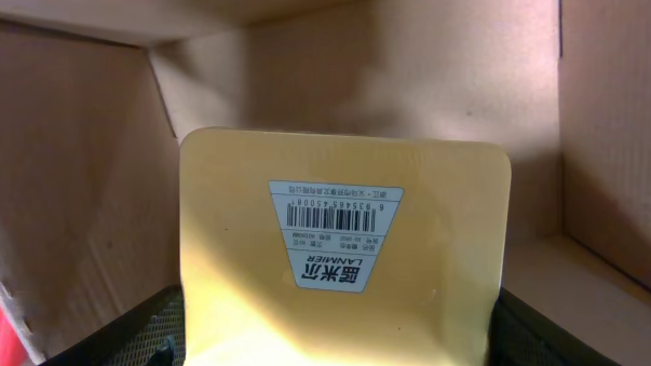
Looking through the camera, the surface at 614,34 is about 12 centimetres away.
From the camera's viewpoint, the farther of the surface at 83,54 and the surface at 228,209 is the surface at 83,54.
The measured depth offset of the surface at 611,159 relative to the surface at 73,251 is 4 centimetres.
